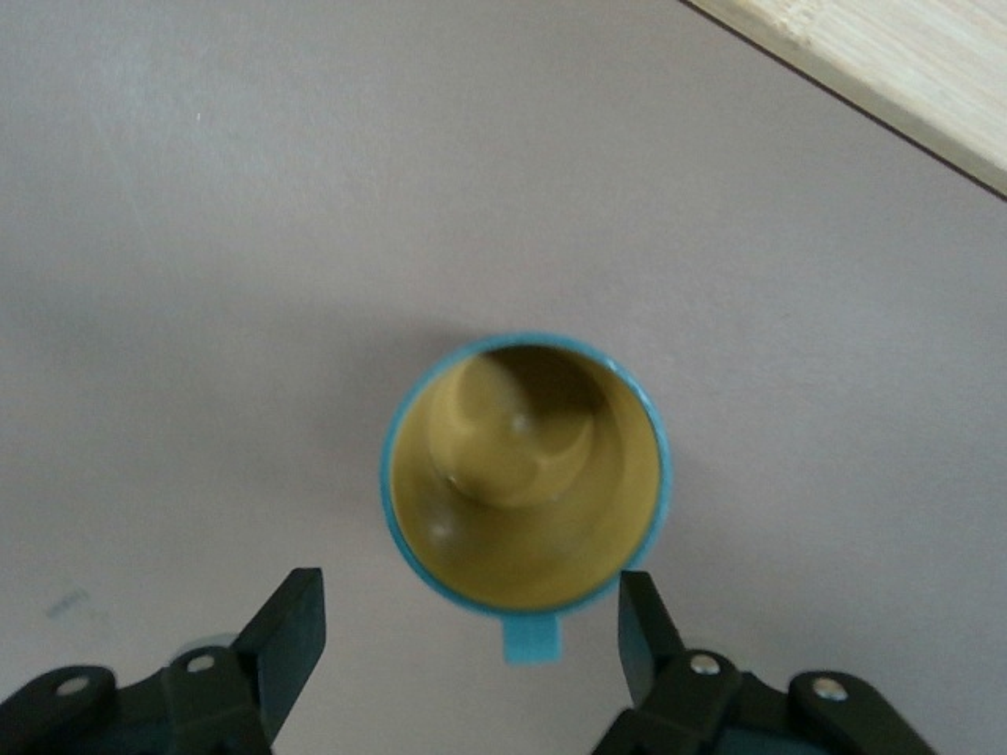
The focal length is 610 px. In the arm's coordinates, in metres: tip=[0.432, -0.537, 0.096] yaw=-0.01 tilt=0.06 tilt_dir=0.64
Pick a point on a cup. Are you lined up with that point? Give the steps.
Cup: pixel (527, 474)
Spot straight below the gripper: (471, 594)
Error right in the image ≈ 0.024 m
Error up in the image ≈ 0.017 m
Image right, in the arm's axes = (cos(yaw), sin(yaw)) = (cos(-0.01), sin(-0.01)) = (1.000, -0.010)
Image up, in the arm's axes = (-sin(yaw), cos(yaw)) = (0.010, 1.000)
Move = error right × image right + error up × image up = 0.024 × (1.000, -0.010) + 0.017 × (0.010, 1.000) = (0.024, 0.017) m
New position = tip + move = (0.432, -0.537) + (0.024, 0.017) = (0.456, -0.520) m
Distance to move = √(0.024² + 0.017²) = 0.029 m
Lined up (within 0.02 m)? 0.029 ≥ 0.02, so no
